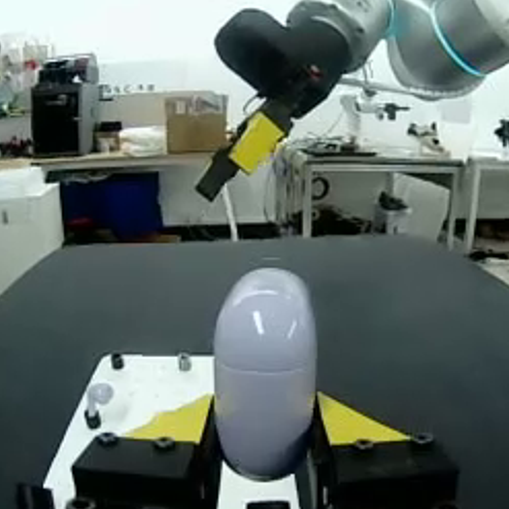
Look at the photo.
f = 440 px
(1) Would the case make it through a 50 mm-wide passage? Answer yes or no.
Solution: Yes
(2) Depth estimate for the case, please. Give it in mm. Just the number.
Solution: 96
